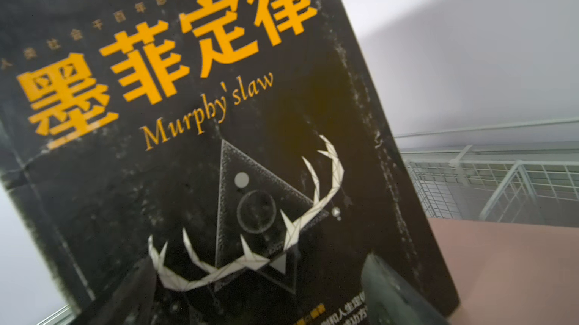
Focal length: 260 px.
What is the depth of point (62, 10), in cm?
10.1
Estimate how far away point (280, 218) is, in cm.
11.8
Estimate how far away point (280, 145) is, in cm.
11.9
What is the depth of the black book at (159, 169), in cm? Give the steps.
True span ≈ 15.6 cm
Opposite edges: (26, 222), (373, 86)
Span in pixels = √((373 - 26)² + (222 - 86)²) = 373 px
Distance from the camera = focal length × true span / span in pixels = 260 × 15.6 / 373 = 10.9 cm
